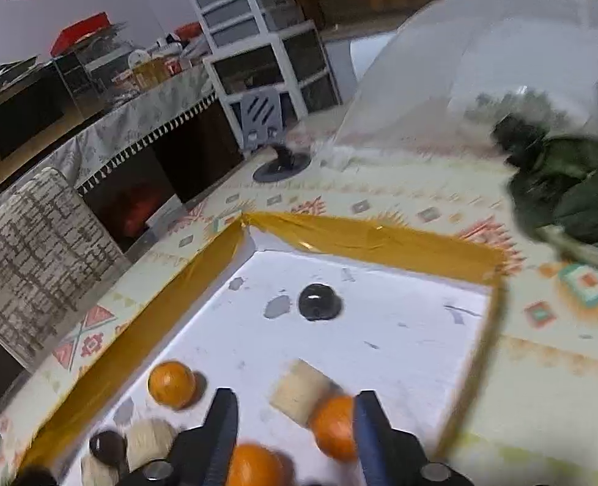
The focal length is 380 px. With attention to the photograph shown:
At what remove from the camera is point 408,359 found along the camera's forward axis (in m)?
0.21

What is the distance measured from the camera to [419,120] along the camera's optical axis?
0.43 meters

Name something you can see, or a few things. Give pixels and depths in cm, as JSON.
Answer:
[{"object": "orange", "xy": [335, 428], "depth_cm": 16.6}, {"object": "pale chunk", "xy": [302, 388], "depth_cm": 18.9}]

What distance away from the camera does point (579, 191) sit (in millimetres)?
206

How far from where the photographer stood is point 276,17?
1.25 meters

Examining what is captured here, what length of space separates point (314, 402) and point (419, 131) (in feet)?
1.15

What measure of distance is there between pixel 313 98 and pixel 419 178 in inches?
44.92

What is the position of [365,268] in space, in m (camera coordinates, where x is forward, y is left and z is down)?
(0.288, -0.051, 0.019)

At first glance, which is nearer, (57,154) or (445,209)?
(445,209)

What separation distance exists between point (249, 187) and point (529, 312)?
0.37 meters

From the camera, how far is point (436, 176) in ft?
1.24

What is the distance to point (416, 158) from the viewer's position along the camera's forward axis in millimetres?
418

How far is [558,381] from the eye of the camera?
168mm

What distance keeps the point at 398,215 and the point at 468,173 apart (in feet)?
0.34

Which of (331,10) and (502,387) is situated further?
(331,10)

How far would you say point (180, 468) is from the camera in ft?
0.24

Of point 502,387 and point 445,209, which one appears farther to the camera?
point 445,209

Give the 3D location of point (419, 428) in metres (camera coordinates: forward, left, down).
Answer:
(0.175, -0.066, 0.097)
